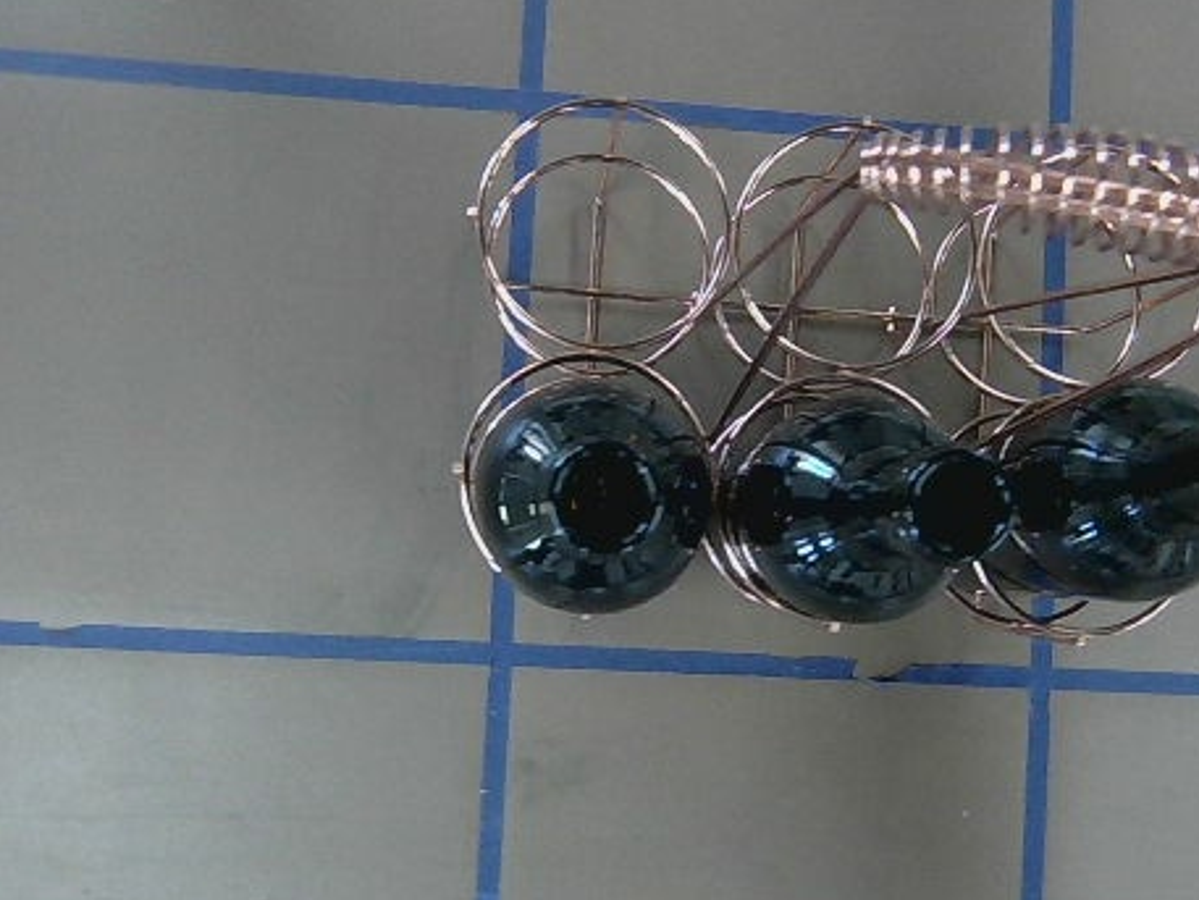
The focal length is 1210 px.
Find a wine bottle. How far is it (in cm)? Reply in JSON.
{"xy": [1137, 484], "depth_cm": 32.0}
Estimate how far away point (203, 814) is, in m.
0.507
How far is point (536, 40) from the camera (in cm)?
52.6
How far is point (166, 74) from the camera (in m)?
0.512
